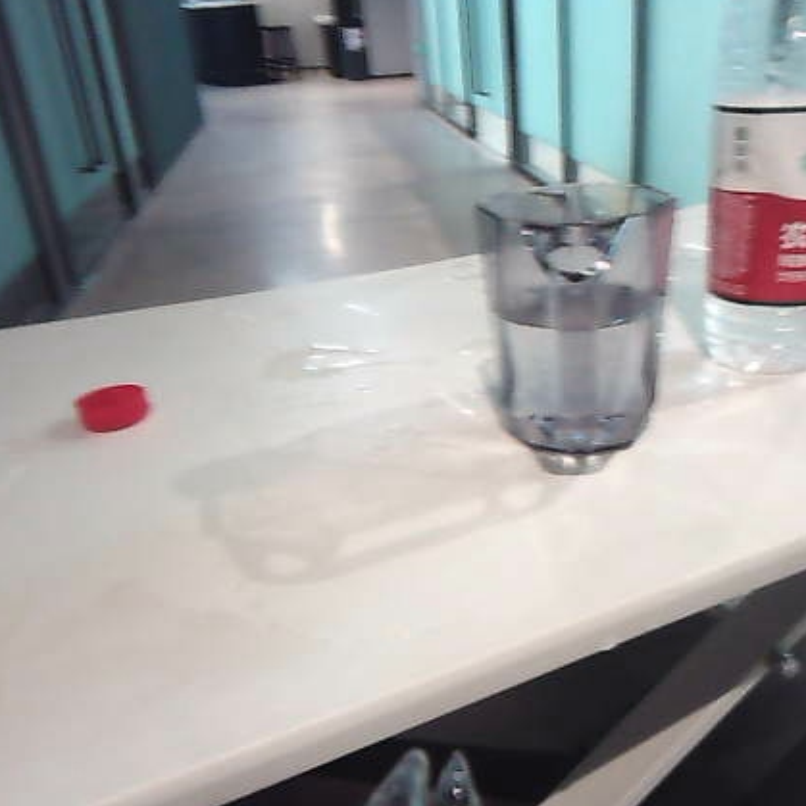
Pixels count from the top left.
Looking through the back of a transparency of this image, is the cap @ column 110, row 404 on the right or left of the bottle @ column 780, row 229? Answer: Right.
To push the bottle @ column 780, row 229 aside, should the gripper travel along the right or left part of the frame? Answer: Right.
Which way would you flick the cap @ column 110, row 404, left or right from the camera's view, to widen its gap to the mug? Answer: Left.
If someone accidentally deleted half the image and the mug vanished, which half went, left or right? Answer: Right.
